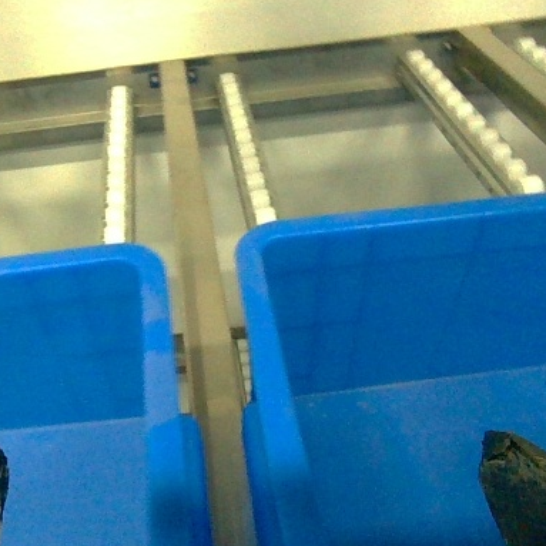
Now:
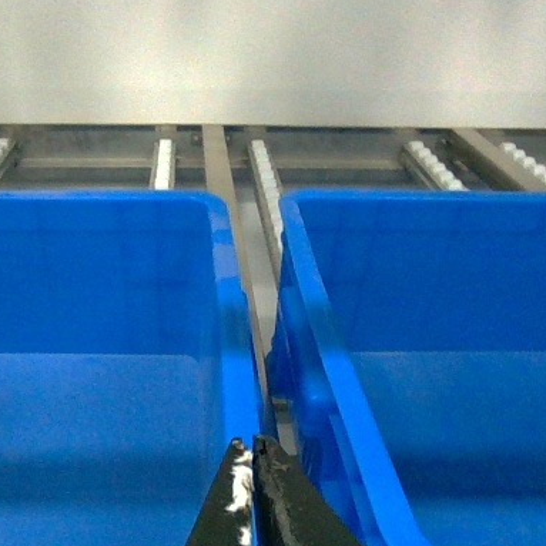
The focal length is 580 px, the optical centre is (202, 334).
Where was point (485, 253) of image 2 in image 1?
[514, 270]
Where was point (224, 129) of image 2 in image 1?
[186, 64]
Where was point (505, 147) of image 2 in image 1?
[522, 45]
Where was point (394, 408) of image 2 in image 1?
[405, 466]
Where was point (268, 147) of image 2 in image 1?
[240, 81]
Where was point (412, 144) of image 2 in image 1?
[410, 55]
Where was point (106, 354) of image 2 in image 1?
[54, 425]
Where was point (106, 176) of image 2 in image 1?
[57, 137]
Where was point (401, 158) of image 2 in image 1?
[398, 74]
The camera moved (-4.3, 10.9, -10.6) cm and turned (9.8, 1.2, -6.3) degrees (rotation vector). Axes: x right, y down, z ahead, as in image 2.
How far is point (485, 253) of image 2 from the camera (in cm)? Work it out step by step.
In image 1: (514, 270)
Lens distortion: small
With the camera's turn undone = (514, 270) rotated by (-9.8, -1.2, 6.3) degrees = (498, 403)
Disparity in y = 403 - 253 = 150 px
Pixels from centre = 403 - 334 = 69 px
Depth = (focal length * move down - pixels from centre * move ahead) / disparity = (580 * 10.9 - 69 * (-10.6)) / 150 = (6322 - (-731.4)) / 150 = 7053.4 / 150 = 47.0 cm
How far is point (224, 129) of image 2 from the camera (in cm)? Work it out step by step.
In image 1: (186, 64)
Lens distortion: small
With the camera's turn undone = (186, 64) rotated by (-9.8, -1.2, 6.3) degrees = (198, 176)
Disparity in y = 176 - 129 = 47 px
Pixels from centre = 176 - 334 = -158 px
Depth = (focal length * move down - pixels from centre * move ahead) / disparity = (580 * 10.9 - (-158) * (-10.6)) / 47 = (6322 - 1674.8) / 47 = 4647.2 / 47 = 98.9 cm
